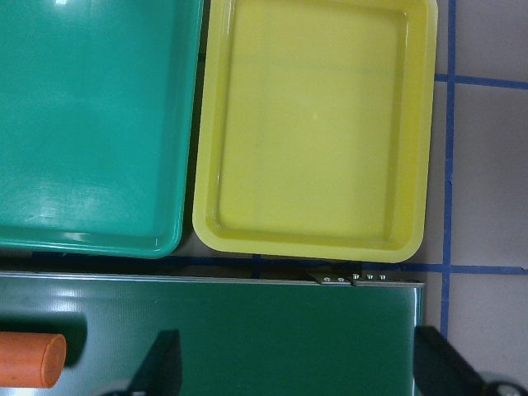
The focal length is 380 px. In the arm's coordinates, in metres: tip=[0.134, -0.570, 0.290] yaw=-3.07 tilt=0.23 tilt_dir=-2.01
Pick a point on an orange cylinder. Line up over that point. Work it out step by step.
Orange cylinder: pixel (31, 356)
Where the gripper would land: (250, 269)
Offset right in the image ~ -0.199 m
Offset up in the image ~ -0.062 m
Image right, in the arm's axes = (cos(yaw), sin(yaw)) = (cos(-3.07), sin(-3.07)) = (-0.997, -0.072)
Image up, in the arm's axes = (-sin(yaw), cos(yaw)) = (0.072, -0.997)
Move = offset right * image right + offset up * image up = -0.199 * (-0.997, -0.072) + (-0.062) * (0.072, -0.997) = (0.194, 0.076) m
Goal = tip + move = (0.134, -0.570) + (0.194, 0.076) = (0.328, -0.494) m
Length of the move = sqrt(0.194**2 + 0.076**2) = 0.208 m
Lined up already (within 0.02 m)? 0.208 >= 0.02, so no
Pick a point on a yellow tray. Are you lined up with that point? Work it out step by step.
Yellow tray: pixel (316, 129)
Where the gripper would land: (250, 269)
Offset right in the image ~ 0.081 m
Offset up in the image ~ 0.164 m
Image right, in the arm's axes = (cos(yaw), sin(yaw)) = (cos(-3.07), sin(-3.07)) = (-0.997, -0.072)
Image up, in the arm's axes = (-sin(yaw), cos(yaw)) = (0.072, -0.997)
Move = offset right * image right + offset up * image up = 0.081 * (-0.997, -0.072) + 0.164 * (0.072, -0.997) = (-0.069, -0.169) m
Goal = tip + move = (0.134, -0.570) + (-0.069, -0.169) = (0.065, -0.739) m
Length of the move = sqrt((-0.069)**2 + (-0.169)**2) = 0.183 m
Lined up (within 0.02 m)? 0.183 >= 0.02, so no
